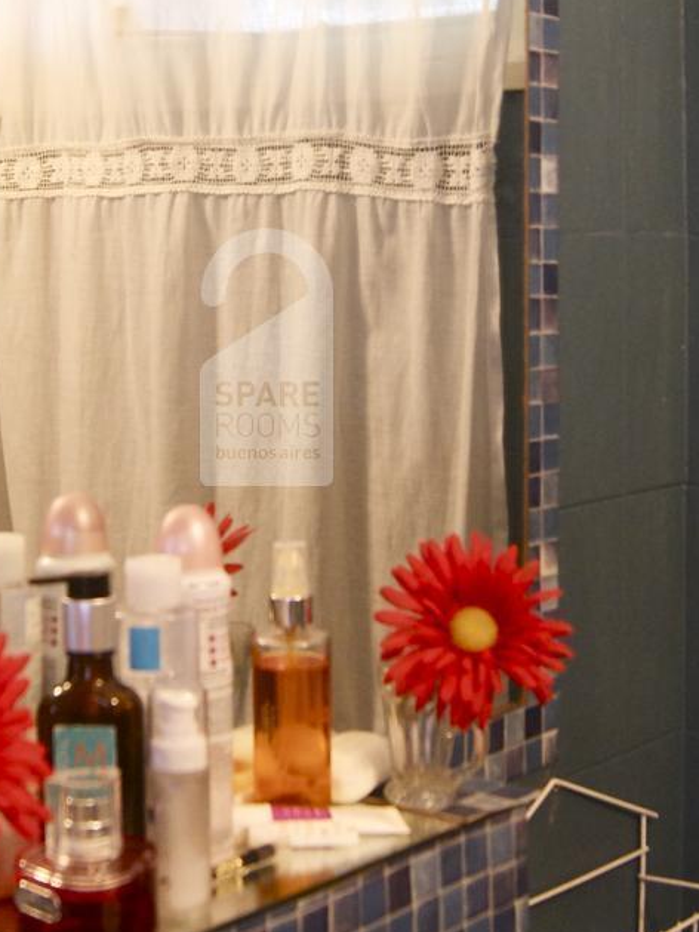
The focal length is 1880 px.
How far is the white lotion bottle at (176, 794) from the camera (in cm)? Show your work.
Edge pixels: (176, 687), (183, 927)
Real span ≈ 14.9 cm
Apparent span = sqrt((183 - 176)^2 + (927 - 687)^2) = 240 px
Distance from the camera = focal length * real span / apparent span = 1880 * 14.9 / 240 = 116.7 cm
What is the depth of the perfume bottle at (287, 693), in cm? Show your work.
Edge pixels: (292, 540), (290, 811)
Real span ≈ 20.0 cm
Apparent span = sqrt((292 - 290)^2 + (811 - 540)^2) = 271 px
Distance from the camera = focal length * real span / apparent span = 1880 * 20.0 / 271 = 138.7 cm
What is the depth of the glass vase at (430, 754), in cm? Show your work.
Edge pixels: (431, 707), (431, 815)
Real span ≈ 8.2 cm
Apparent span = 815 - 707 = 108 px
Distance from the camera = focal length * real span / apparent span = 1880 * 8.2 / 108 = 142.7 cm
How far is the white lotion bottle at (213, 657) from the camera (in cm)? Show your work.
Edge pixels: (173, 507), (232, 854)
Real span ≈ 23.8 cm
Apparent span = sqrt((232 - 173)^2 + (854 - 507)^2) = 352 px
Distance from the camera = focal length * real span / apparent span = 1880 * 23.8 / 352 = 127.1 cm
